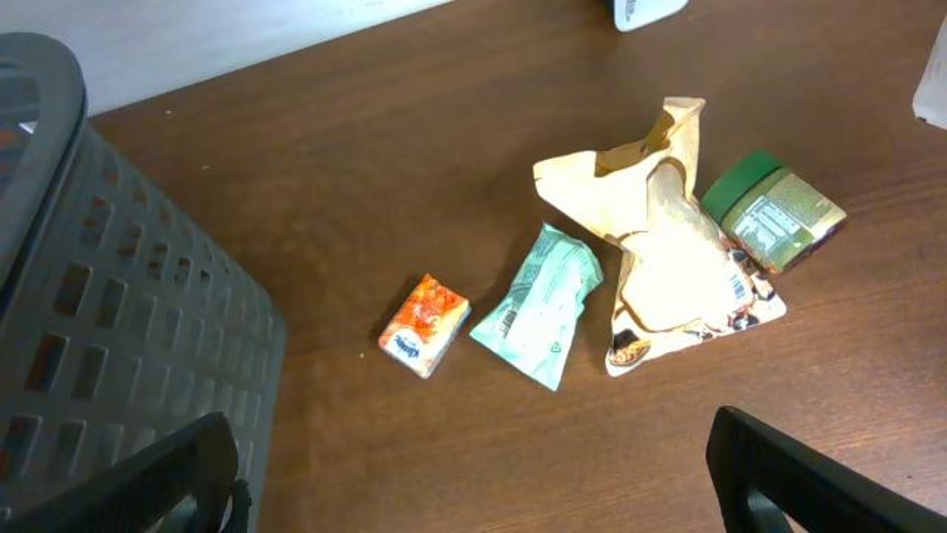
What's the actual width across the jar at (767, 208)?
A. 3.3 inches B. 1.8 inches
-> A
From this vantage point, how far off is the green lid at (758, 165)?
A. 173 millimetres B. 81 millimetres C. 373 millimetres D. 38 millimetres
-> C
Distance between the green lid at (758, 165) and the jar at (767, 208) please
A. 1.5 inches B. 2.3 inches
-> A
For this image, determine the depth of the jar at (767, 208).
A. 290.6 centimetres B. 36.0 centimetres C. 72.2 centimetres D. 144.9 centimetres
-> B
